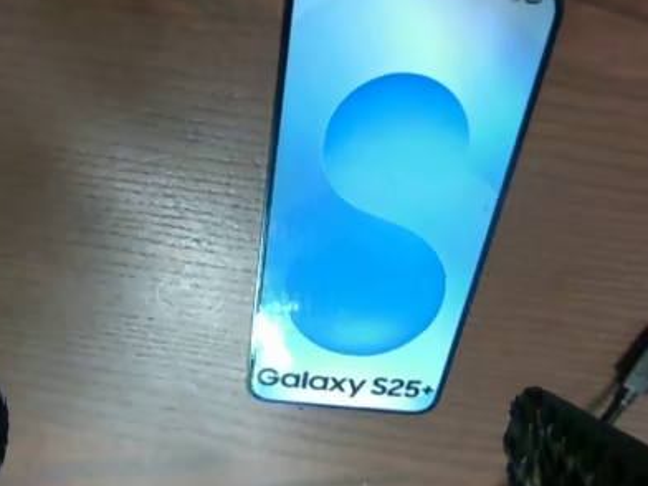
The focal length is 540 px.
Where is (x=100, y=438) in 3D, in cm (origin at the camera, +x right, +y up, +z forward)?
(-9.8, -8.6, 22.5)

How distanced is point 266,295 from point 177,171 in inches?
2.07

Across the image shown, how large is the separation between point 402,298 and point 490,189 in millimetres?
47

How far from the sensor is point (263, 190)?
0.178 meters

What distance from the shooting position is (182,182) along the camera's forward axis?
0.173 meters

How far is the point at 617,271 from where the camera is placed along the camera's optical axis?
206mm

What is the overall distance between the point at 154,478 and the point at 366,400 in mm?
107

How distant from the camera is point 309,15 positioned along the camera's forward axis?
5.73 inches

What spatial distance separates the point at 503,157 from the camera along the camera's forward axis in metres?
0.171

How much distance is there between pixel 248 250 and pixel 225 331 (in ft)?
0.120

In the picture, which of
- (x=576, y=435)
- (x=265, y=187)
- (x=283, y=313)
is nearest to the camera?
(x=576, y=435)

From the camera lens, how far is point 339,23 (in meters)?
0.147

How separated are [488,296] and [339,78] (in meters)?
0.101

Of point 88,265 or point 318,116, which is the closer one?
point 318,116

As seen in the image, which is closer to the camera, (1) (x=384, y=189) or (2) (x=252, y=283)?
(1) (x=384, y=189)

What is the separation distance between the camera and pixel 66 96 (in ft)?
0.512

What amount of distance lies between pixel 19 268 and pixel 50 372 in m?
0.049

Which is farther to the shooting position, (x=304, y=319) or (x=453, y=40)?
(x=304, y=319)

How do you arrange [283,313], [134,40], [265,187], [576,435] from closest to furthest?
[576,435]
[134,40]
[265,187]
[283,313]

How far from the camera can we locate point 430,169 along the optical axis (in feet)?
0.559

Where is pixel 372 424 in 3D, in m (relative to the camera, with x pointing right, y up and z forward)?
(0.020, -0.076, 0.233)

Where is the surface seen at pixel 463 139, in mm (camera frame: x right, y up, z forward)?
(41, 31, 167)

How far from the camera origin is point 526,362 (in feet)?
0.734
